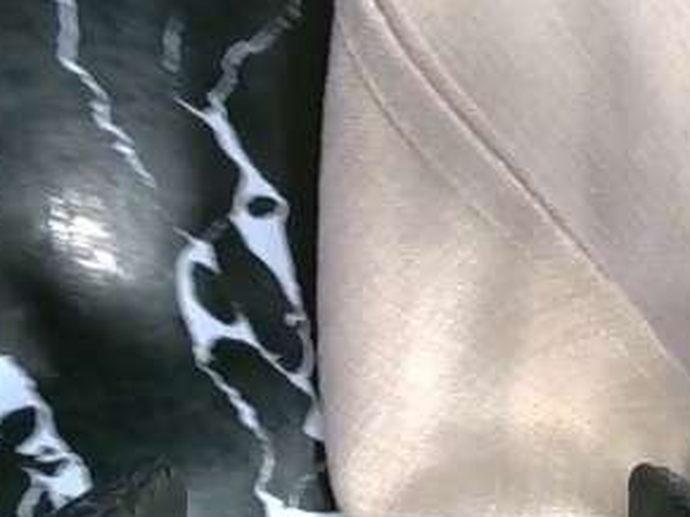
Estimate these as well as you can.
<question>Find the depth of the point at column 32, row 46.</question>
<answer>Roughly 166 mm</answer>
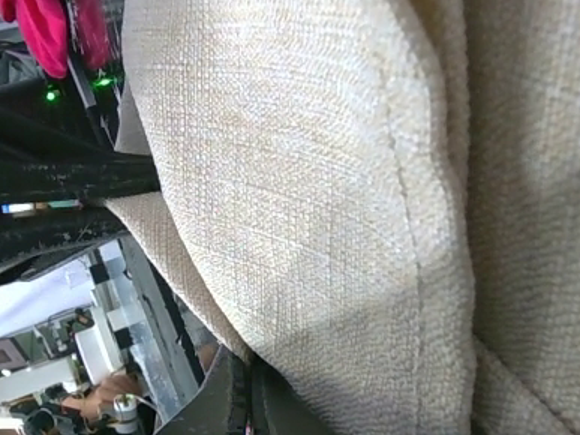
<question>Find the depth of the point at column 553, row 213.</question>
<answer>Roughly 72 mm</answer>
